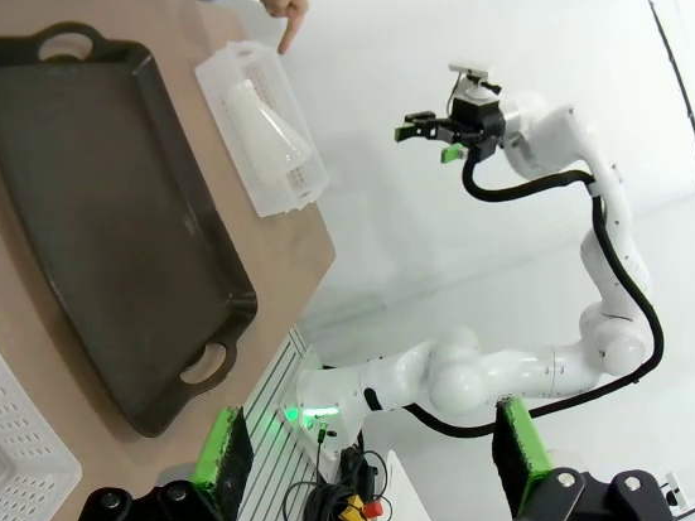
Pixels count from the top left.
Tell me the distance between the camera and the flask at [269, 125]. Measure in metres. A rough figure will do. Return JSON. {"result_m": 0.7}
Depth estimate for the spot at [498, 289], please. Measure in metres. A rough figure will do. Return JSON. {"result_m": 1.7}
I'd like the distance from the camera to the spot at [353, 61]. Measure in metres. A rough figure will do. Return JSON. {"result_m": 1.5}
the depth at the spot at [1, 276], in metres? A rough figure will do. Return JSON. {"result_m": 0.3}
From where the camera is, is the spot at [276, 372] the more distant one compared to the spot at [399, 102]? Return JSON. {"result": false}
